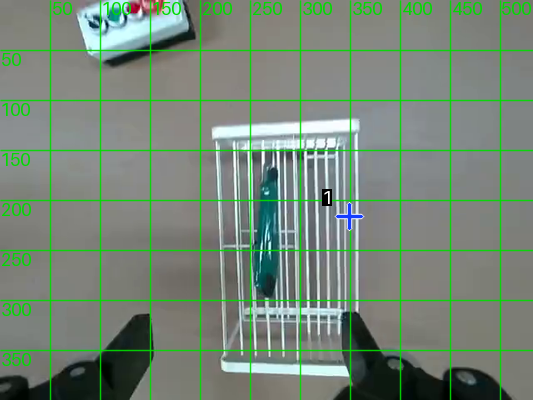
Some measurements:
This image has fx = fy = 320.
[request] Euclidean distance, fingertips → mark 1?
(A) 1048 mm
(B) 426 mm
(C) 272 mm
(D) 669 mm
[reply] (B) 426 mm
